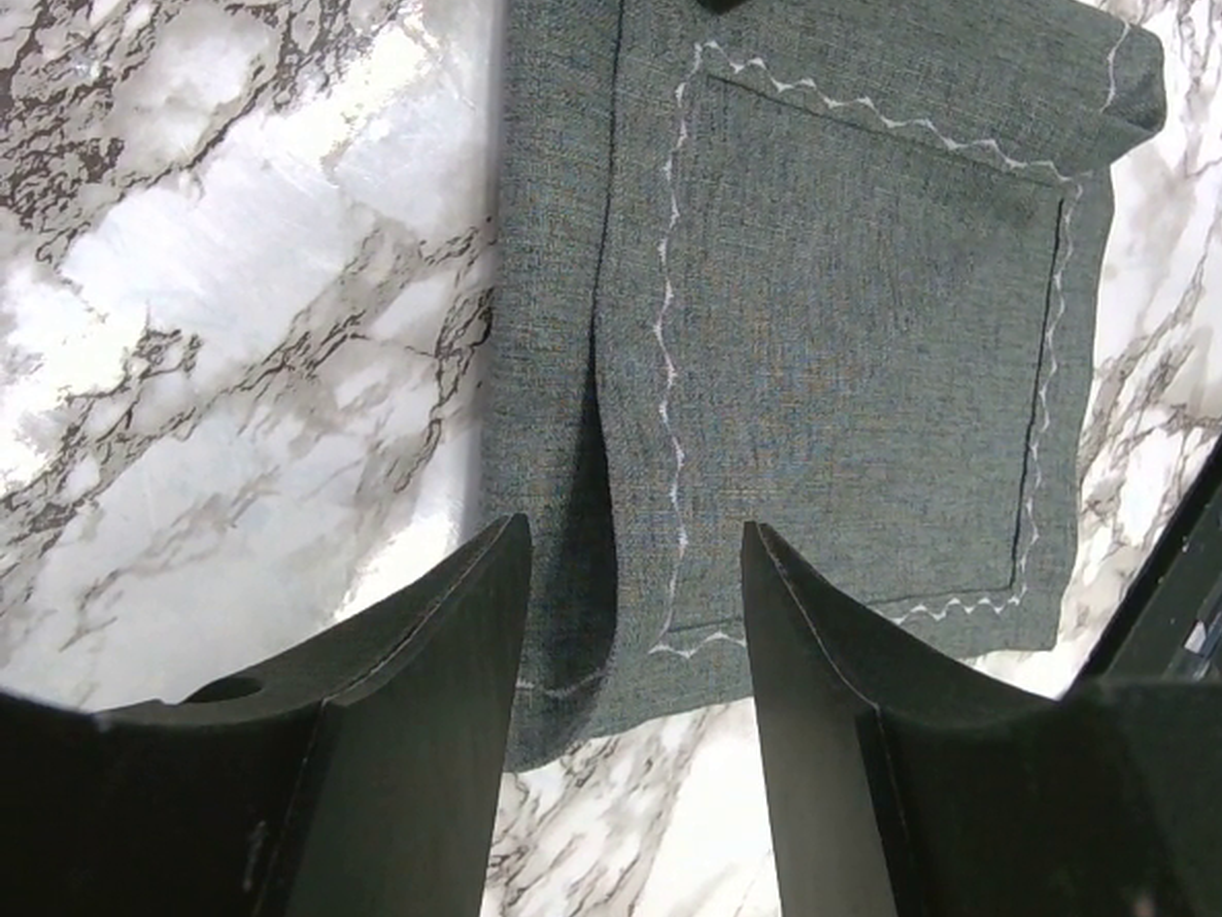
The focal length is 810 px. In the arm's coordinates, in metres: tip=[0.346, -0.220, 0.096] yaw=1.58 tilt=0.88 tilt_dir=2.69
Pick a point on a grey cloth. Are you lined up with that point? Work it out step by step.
Grey cloth: at (808, 217)
Spot straight below the gripper: (516, 486)
Error right in the picture ≈ 0.096 m
Error up in the picture ≈ 0.075 m
Picture right, in the arm's axes = (cos(yaw), sin(yaw)) = (cos(1.58), sin(1.58)) = (-0.009, 1.000)
Picture up, in the arm's axes = (-sin(yaw), cos(yaw)) = (-1.000, -0.009)
Move = error right · picture right + error up · picture up = 0.096 · (-0.009, 1.000) + 0.075 · (-1.000, -0.009) = (-0.076, 0.095) m
New position = tip + move = (0.346, -0.220) + (-0.076, 0.095) = (0.270, -0.125) m
Distance to move = √((-0.076)² + 0.095²) = 0.122 m
Lined up (within 0.02 m)? 0.122 ≥ 0.02, so no
